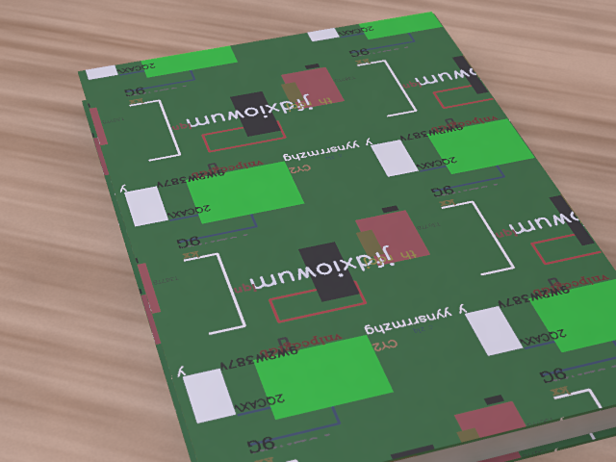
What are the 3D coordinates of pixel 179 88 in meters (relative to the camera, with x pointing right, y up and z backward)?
(-0.041, 0.046, -0.423)

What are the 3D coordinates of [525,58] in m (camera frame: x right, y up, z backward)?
(0.075, 0.060, -0.458)

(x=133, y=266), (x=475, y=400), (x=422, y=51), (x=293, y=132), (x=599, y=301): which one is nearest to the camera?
(x=475, y=400)

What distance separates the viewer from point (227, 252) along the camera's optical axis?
0.364 metres

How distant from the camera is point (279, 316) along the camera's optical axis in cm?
34.6

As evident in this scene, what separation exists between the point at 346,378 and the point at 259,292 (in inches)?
1.51

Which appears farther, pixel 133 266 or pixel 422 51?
pixel 422 51

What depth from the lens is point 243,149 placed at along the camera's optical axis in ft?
1.309

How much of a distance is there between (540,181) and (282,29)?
0.128 meters

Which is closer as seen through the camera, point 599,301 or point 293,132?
point 599,301

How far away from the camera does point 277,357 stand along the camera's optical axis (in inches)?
13.17

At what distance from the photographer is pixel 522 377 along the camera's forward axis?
12.96 inches

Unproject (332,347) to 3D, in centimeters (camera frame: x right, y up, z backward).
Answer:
(0.6, -3.0, -33.7)

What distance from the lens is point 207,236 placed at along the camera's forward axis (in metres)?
0.369

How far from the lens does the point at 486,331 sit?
34.1 centimetres

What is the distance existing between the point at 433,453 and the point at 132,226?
111 millimetres

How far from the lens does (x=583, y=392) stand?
32.6 cm

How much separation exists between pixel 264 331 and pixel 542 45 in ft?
0.586

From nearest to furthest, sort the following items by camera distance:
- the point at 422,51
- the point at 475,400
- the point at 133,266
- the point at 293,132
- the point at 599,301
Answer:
1. the point at 475,400
2. the point at 599,301
3. the point at 133,266
4. the point at 293,132
5. the point at 422,51

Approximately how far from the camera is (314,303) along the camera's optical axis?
0.349m

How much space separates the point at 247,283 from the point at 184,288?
0.017 metres

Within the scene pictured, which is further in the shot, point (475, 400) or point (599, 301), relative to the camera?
point (599, 301)

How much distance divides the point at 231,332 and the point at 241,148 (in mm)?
77
